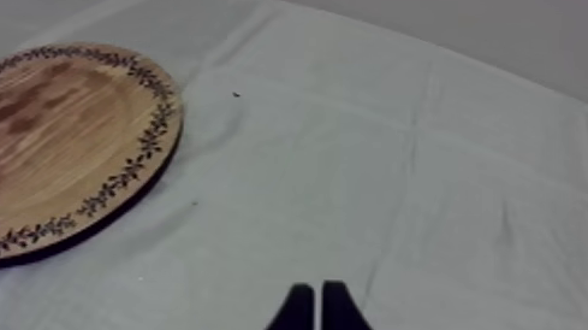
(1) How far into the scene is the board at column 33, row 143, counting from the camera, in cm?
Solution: Maybe 34.6 cm.
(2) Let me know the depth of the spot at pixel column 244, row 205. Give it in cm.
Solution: The camera is 33.9 cm from the spot at pixel column 244, row 205.
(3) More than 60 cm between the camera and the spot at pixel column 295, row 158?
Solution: Nope.
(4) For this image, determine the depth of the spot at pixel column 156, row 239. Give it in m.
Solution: Close to 0.306 m.
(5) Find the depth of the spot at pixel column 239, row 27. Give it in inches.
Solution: Depth: 21.1 in.
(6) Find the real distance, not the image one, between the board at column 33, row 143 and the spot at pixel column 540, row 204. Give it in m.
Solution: That's roughly 0.449 m.
